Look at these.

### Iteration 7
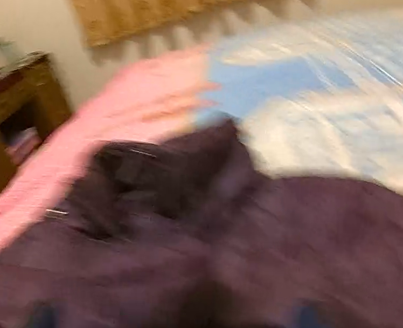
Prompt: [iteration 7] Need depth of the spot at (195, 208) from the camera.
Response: ~30.9 centimeters


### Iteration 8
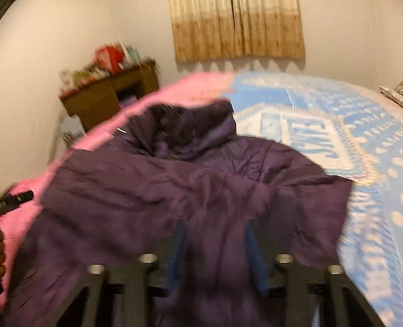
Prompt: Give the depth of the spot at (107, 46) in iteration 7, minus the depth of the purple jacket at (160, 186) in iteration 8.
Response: 193.5 centimeters

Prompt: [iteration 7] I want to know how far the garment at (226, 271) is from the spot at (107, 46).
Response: ~215.9 centimeters

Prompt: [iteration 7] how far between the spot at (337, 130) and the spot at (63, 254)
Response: ~36.3 centimeters

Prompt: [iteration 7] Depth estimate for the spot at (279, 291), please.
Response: ~21.9 centimeters

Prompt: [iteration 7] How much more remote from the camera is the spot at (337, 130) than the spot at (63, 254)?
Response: ~13.3 centimeters

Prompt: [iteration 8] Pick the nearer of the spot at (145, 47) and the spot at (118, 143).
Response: the spot at (118, 143)

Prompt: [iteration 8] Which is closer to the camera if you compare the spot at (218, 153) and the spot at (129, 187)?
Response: the spot at (129, 187)

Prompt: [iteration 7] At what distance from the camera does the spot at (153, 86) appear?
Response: ~88.3 centimeters

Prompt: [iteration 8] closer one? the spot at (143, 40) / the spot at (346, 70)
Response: the spot at (346, 70)

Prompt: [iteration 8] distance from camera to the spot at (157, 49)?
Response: ~195.5 centimeters

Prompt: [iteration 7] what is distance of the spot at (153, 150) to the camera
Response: ~34.7 centimeters

